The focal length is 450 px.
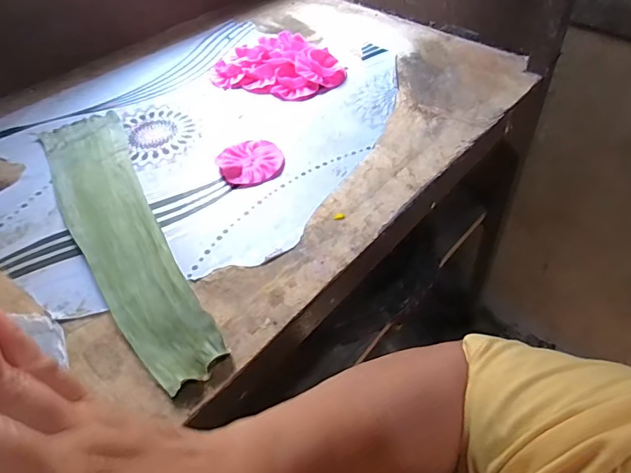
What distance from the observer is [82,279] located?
0.437 meters

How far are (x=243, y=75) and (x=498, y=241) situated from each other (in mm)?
598

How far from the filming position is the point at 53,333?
397mm

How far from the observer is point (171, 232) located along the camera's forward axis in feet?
1.504

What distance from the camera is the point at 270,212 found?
1.530 ft

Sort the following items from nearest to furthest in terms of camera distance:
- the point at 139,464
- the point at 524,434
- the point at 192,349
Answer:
1. the point at 139,464
2. the point at 524,434
3. the point at 192,349

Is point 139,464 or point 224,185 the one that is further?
point 224,185

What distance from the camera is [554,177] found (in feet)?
2.351

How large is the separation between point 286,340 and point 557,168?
511mm

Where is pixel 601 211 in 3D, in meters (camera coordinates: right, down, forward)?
(0.472, -0.042, 0.692)

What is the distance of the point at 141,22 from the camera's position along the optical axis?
76.2 cm

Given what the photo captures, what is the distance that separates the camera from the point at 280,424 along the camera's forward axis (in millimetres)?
217

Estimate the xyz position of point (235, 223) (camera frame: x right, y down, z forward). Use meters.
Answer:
(-0.077, -0.014, 0.461)

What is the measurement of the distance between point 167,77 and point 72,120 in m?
0.136

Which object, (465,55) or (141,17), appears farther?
(141,17)

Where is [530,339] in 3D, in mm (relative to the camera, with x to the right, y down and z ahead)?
(490, 233, 988)

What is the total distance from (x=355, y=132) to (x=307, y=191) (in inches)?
4.52

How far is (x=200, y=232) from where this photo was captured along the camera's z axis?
1.499 ft

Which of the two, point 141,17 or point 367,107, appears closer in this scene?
point 367,107

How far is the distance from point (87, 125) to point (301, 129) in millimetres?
264

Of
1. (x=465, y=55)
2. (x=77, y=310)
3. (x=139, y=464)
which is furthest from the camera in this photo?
(x=465, y=55)

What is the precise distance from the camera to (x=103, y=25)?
2.396 feet

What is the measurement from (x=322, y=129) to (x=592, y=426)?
1.412 ft
